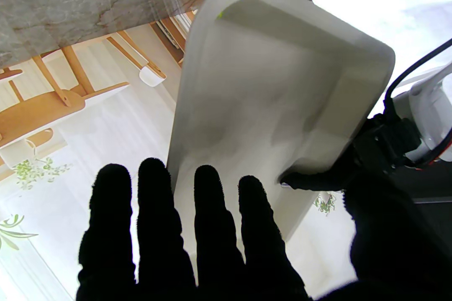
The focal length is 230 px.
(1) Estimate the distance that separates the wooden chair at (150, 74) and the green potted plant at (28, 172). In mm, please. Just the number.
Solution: 294
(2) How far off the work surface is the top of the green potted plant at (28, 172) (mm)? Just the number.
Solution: 205
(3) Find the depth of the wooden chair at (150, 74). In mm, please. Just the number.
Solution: 508
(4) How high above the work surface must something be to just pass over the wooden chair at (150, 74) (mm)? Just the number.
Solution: 130
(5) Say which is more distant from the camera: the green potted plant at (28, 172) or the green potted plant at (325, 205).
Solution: green potted plant at (325, 205)
